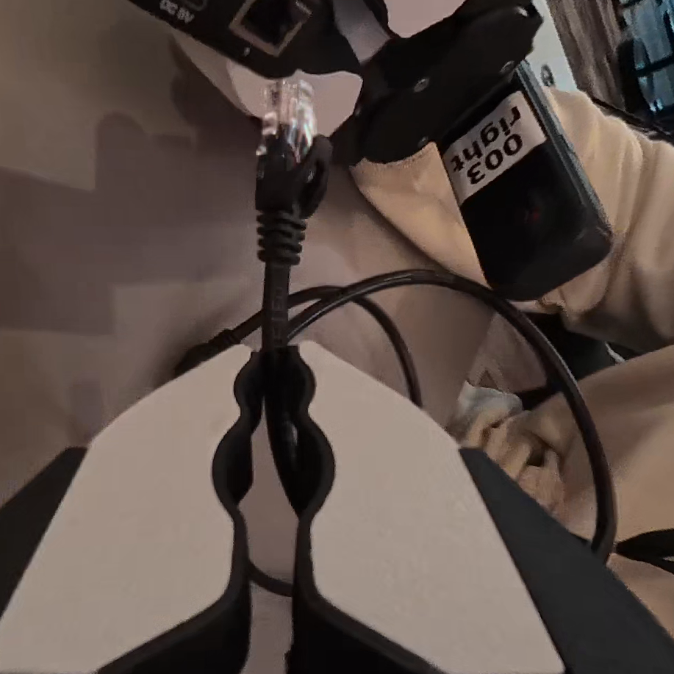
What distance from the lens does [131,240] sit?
9.46 inches

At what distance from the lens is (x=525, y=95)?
253 millimetres

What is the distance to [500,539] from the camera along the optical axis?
3.10 inches

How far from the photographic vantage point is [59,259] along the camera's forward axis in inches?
8.47

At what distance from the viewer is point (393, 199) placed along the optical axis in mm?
370

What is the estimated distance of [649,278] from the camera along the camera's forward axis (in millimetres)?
451

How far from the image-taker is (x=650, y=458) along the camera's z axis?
408 millimetres

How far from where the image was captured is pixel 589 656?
2.54 inches
